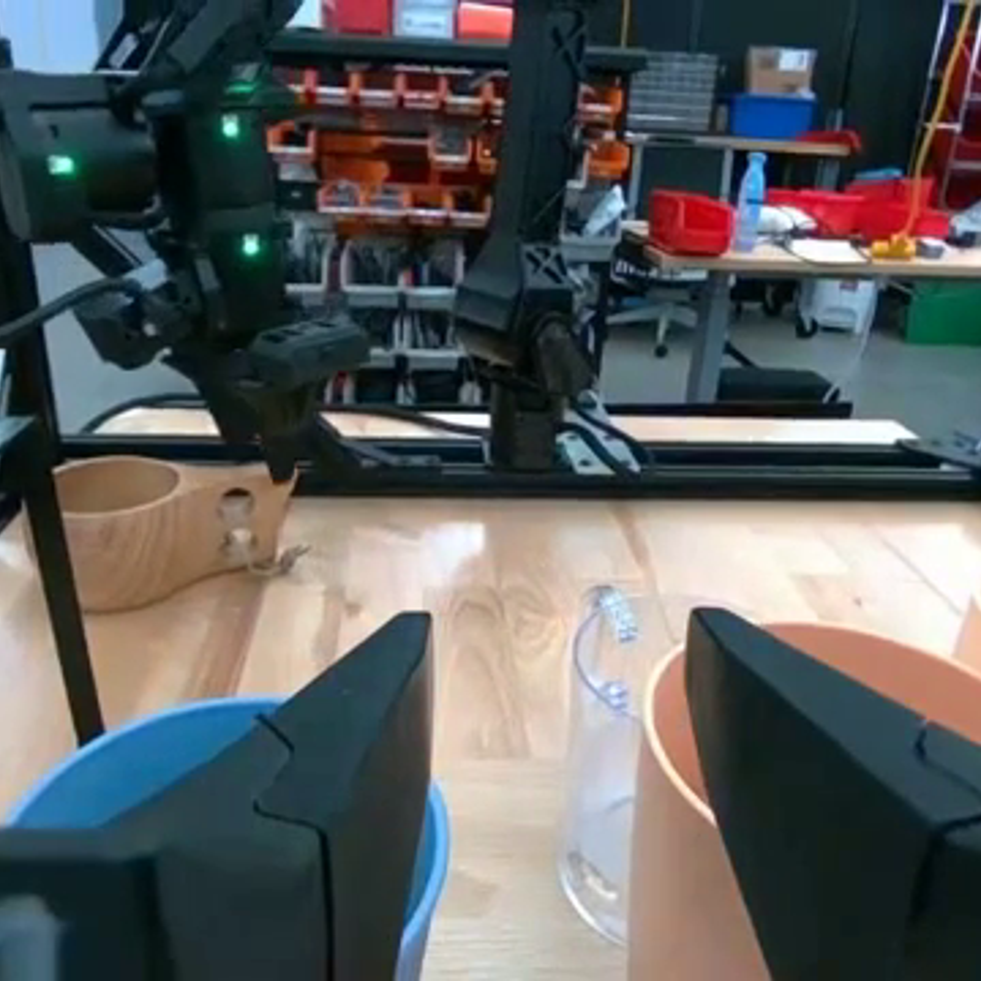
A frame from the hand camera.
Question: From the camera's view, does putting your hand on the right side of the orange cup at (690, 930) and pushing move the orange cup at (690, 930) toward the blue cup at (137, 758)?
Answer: yes

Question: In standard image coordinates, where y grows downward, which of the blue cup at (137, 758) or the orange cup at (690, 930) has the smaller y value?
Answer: the blue cup

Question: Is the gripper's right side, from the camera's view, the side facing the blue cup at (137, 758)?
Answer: no

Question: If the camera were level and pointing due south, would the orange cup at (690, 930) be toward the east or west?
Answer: west

